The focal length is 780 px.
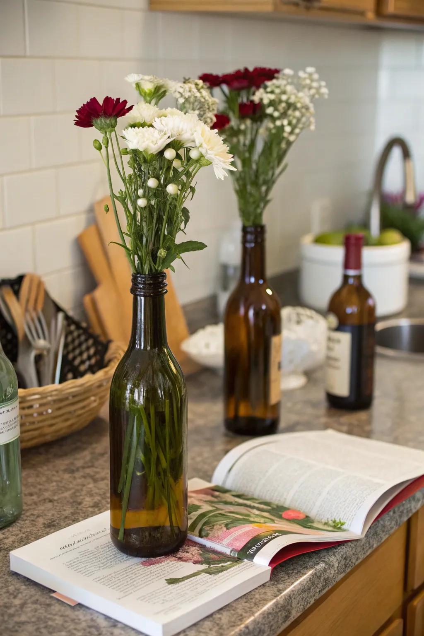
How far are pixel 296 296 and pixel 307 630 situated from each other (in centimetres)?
132

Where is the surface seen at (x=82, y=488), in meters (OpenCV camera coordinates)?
(-0.18, 0.23, 1.07)

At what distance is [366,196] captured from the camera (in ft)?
8.61

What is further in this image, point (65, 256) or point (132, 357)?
point (65, 256)

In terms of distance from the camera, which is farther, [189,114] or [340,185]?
[340,185]

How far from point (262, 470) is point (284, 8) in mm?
874

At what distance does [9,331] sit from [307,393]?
0.57 meters

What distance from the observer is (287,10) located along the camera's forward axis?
1.47m

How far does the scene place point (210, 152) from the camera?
724 mm

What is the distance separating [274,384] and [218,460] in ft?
0.53

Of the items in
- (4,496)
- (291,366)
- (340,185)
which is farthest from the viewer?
(340,185)

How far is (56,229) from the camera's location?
55.5 inches

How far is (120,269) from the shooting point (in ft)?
4.85

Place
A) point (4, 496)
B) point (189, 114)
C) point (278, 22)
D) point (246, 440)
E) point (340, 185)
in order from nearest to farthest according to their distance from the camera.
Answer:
point (189, 114) → point (4, 496) → point (246, 440) → point (278, 22) → point (340, 185)

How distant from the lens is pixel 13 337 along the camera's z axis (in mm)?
1272

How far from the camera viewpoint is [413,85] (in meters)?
2.61

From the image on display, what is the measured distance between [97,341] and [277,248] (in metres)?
0.94

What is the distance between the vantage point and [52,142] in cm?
137

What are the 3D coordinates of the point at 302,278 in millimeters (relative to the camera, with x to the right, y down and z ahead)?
(237, -103, 2051)

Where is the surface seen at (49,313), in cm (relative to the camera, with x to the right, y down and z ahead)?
(-28, -1, 132)

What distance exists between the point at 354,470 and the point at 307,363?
18.8 inches

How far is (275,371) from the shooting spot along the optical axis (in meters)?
1.26

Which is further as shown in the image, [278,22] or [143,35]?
[278,22]
